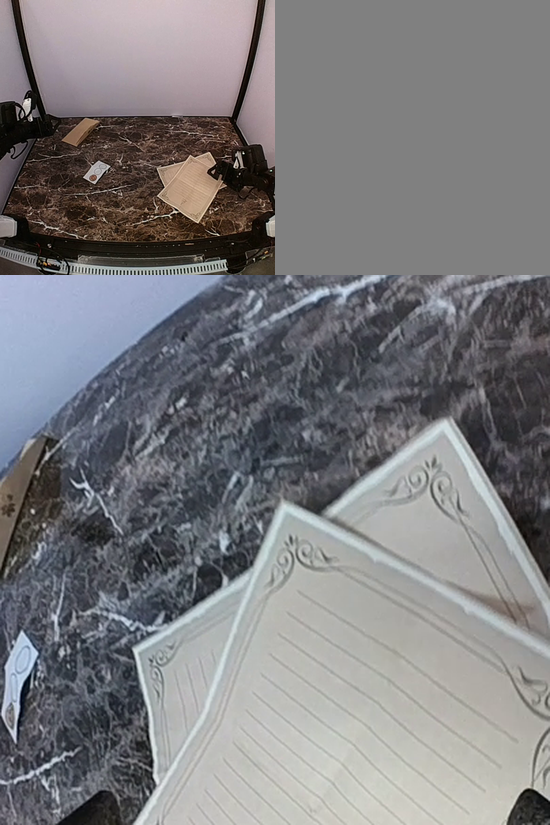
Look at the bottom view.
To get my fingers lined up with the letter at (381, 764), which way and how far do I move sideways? right 2.9 centimetres
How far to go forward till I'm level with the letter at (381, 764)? 8.1 centimetres
